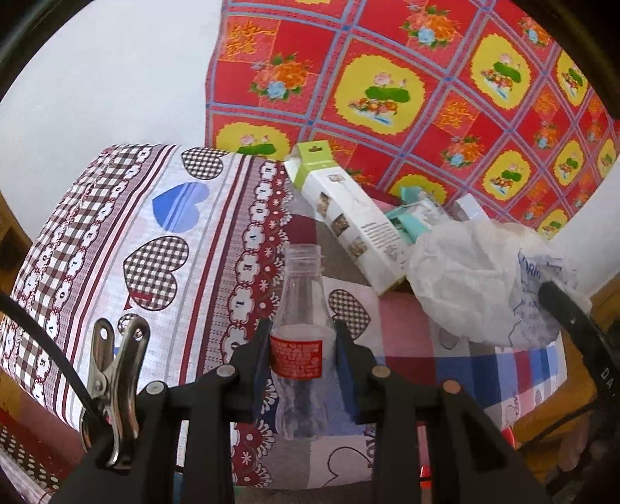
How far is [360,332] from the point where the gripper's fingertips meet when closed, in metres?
0.115

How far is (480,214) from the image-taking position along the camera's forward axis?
0.257m

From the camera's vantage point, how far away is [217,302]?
0.205 m

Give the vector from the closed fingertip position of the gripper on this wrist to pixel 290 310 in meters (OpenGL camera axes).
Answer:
(-0.004, 0.016, 0.029)

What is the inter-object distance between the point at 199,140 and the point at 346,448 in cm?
42.1

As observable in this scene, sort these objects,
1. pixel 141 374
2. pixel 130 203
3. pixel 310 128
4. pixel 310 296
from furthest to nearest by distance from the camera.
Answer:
pixel 310 128
pixel 130 203
pixel 141 374
pixel 310 296

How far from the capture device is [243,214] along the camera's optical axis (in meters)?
0.265

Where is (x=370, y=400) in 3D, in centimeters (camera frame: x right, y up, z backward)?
(2.3, -4.4, -6.7)

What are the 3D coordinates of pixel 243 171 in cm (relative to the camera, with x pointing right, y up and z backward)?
(-7.6, 12.9, -30.1)

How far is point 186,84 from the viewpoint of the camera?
0.222 m

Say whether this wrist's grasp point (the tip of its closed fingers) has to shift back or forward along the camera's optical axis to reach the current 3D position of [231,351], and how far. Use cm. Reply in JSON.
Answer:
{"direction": "forward", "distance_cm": 5.5}

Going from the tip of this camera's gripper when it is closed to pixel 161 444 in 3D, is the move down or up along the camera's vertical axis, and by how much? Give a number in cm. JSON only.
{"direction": "down", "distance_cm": 1.8}

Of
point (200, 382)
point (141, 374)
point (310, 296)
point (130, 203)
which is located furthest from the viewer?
point (130, 203)

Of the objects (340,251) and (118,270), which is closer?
(118,270)

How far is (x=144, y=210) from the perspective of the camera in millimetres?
233

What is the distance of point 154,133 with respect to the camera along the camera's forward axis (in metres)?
0.280

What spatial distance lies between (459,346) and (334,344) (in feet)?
0.810

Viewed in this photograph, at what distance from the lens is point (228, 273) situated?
0.731 feet

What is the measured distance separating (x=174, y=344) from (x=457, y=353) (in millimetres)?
314

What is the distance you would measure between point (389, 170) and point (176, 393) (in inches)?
15.04

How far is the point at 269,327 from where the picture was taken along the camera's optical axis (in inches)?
4.28

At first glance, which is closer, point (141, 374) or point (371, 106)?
point (141, 374)

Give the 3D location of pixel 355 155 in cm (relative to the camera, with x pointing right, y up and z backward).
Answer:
(8.2, 16.4, -32.1)

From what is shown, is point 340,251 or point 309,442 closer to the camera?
point 309,442

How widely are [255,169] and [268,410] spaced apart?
286mm

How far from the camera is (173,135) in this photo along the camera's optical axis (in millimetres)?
290

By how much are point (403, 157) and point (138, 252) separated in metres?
0.374
